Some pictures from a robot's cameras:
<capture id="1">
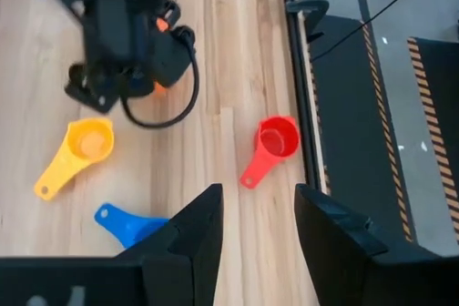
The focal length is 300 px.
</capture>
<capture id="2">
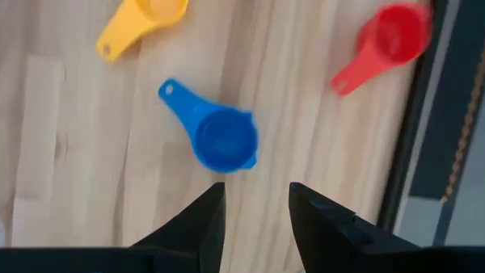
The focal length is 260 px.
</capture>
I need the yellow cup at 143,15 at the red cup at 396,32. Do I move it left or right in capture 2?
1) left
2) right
2
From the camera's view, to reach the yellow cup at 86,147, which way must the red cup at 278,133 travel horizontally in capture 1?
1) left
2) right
1
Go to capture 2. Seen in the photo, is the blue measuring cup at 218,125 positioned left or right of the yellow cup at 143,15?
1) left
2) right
2
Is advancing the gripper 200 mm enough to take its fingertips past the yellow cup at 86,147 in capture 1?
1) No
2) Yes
1
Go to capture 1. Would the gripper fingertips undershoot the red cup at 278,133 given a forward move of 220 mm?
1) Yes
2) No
1
